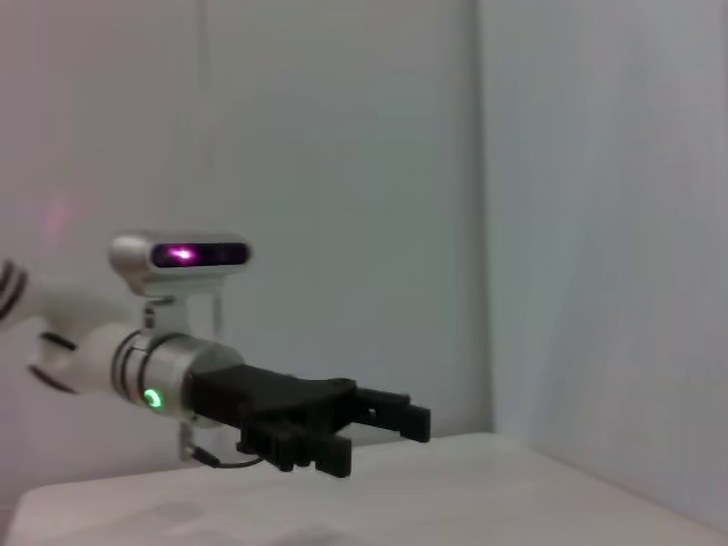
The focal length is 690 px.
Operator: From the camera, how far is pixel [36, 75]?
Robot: 28.0 in
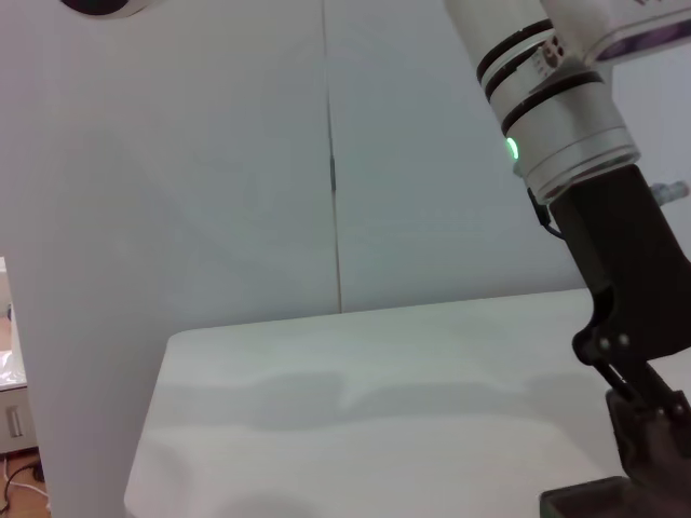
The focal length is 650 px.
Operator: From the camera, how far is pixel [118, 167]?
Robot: 29.3 in
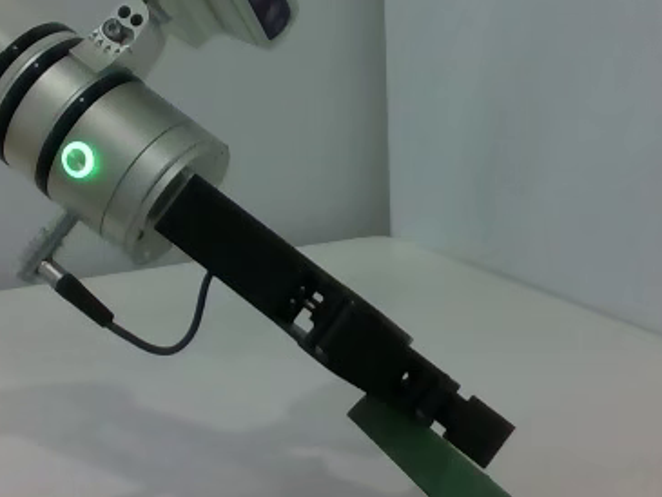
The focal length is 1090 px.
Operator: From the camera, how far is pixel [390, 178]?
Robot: 37.2 in
